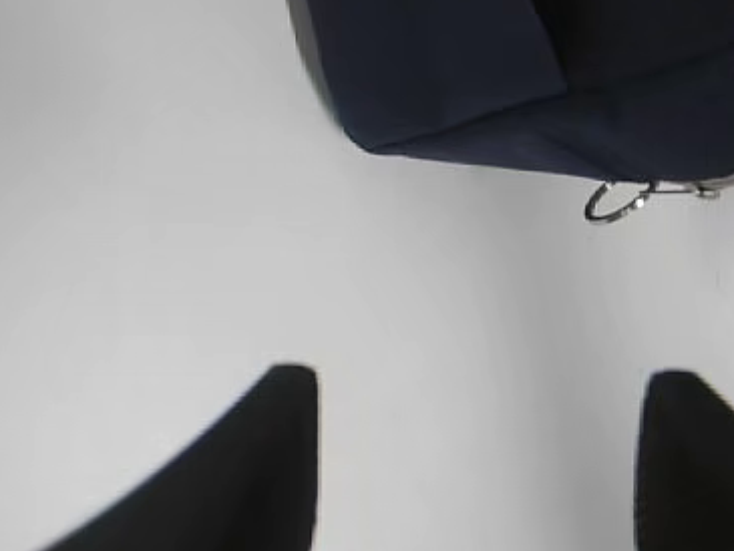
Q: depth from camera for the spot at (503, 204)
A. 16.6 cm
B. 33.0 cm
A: B
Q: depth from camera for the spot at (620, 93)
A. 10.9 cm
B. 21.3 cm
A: B
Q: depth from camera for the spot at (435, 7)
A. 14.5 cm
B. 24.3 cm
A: B
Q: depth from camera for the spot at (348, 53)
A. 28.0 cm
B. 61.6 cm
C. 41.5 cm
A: A
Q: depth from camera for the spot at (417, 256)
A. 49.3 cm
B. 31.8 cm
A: B
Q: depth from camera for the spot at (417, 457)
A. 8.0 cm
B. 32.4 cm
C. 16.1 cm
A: B
